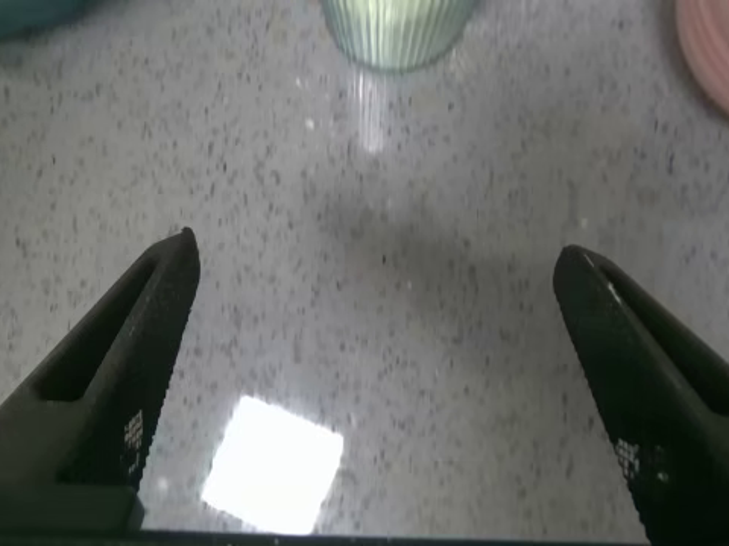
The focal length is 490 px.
Prompt: Depth estimate for the surface at 435,417, please. I need it in mm. Answer in JSON.
Response: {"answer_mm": 237}

Prompt: Work out how far the surface at 465,317 is from the camera's viewpoint. I need it in mm. Answer in JSON.
Response: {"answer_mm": 240}

Prompt: The surface at 596,70 is how far from the camera (mm)? Answer in JSON.
Response: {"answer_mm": 246}

Prompt: how far the surface at 596,70 from the surface at 549,439
I need it in mm. Answer in JSON.
Response: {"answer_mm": 179}

Prompt: How far away from the viewer does the surface at 263,103 sit (mm)? Answer in JSON.
Response: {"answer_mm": 249}

